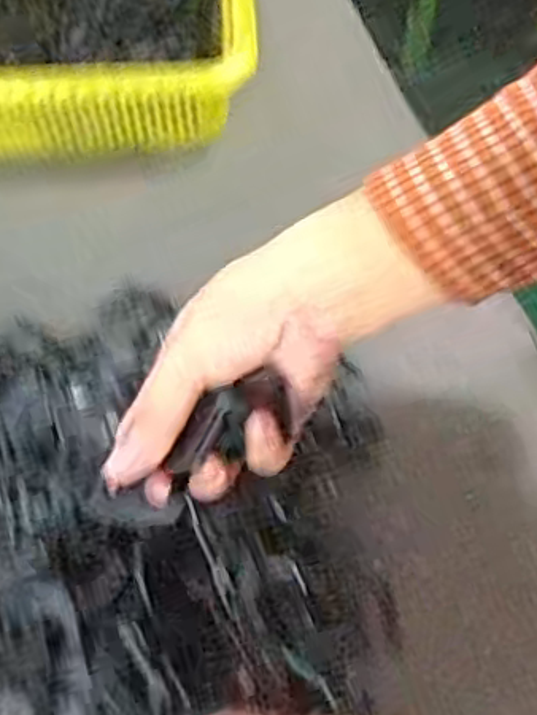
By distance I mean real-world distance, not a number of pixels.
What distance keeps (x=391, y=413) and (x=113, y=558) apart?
6.92 inches

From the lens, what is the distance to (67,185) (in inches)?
25.82

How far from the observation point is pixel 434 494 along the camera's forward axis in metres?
0.515

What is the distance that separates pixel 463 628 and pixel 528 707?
4.9 cm

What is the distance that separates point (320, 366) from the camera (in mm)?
376

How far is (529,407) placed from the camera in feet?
1.735

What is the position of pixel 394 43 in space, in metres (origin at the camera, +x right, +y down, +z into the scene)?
(0.215, -0.536, 1.497)

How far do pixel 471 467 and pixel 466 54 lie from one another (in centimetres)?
124.4

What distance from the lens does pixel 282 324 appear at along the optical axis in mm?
362

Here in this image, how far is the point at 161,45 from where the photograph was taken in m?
0.703

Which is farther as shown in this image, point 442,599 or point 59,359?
point 59,359

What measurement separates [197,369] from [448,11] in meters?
1.329

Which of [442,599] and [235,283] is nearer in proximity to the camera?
[235,283]

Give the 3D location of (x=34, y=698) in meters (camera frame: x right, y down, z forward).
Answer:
(-0.110, 0.158, 0.430)

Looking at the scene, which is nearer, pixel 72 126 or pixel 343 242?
pixel 343 242

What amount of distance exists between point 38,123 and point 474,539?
389mm

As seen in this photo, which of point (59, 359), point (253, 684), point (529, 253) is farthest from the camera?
point (59, 359)

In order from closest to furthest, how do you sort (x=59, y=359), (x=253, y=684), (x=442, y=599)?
(x=253, y=684) → (x=442, y=599) → (x=59, y=359)

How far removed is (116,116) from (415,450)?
298 mm

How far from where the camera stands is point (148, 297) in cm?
59.0

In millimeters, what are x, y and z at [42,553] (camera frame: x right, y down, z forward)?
(-114, 98, 457)

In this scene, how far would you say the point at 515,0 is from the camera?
154.2 cm

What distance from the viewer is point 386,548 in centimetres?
50.4
